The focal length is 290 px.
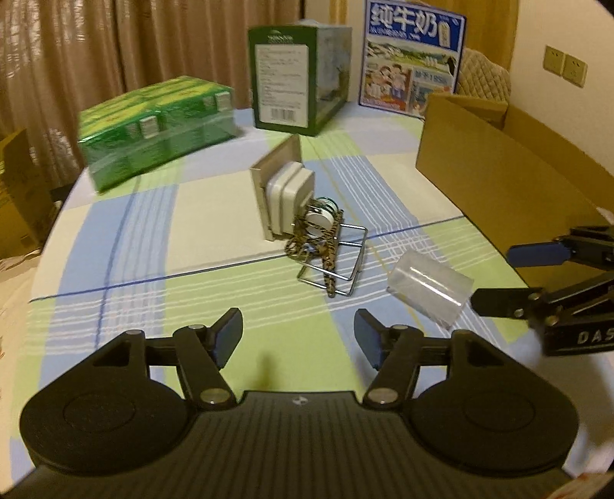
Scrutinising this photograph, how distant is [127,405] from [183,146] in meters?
0.45

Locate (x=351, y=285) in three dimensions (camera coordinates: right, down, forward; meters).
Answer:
(0.048, 0.038, 0.261)

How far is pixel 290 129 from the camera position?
491mm

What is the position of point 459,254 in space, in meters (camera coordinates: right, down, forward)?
(0.181, 0.012, 0.288)

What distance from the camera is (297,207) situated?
0.27 meters

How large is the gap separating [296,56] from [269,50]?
48 mm

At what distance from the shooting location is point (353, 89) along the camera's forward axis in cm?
64.4

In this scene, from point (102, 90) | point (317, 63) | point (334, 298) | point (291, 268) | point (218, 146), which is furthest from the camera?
point (102, 90)

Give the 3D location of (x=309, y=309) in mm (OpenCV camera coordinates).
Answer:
(9, 57, 243)

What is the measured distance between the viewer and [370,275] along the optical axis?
0.886 ft

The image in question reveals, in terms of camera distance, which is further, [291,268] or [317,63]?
[317,63]

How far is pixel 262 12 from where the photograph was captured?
101.7cm

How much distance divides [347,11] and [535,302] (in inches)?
40.58

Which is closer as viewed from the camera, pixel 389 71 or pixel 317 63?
pixel 317 63

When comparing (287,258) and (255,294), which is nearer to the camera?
(255,294)

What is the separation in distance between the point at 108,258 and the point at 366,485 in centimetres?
33.8

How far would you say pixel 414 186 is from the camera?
38.1 centimetres

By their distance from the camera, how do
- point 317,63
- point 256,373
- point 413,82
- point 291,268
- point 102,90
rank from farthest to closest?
point 102,90 → point 413,82 → point 317,63 → point 291,268 → point 256,373

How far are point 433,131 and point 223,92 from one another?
0.33 metres

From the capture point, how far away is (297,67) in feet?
1.32

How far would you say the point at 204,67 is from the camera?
3.679 feet

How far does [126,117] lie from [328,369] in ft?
1.41

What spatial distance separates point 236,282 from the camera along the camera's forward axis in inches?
10.32
